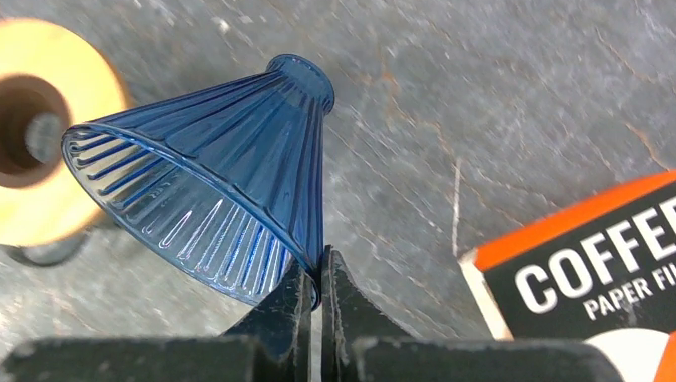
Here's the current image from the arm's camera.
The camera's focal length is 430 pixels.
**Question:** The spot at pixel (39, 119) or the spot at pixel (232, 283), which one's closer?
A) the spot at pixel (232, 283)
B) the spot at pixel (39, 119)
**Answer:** A

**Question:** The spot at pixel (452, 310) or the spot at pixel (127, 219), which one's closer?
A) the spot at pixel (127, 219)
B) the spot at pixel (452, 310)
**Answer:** A

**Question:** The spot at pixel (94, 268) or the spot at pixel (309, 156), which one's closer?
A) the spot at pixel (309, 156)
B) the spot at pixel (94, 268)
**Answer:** A

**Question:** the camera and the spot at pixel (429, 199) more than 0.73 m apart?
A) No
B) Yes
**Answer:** A

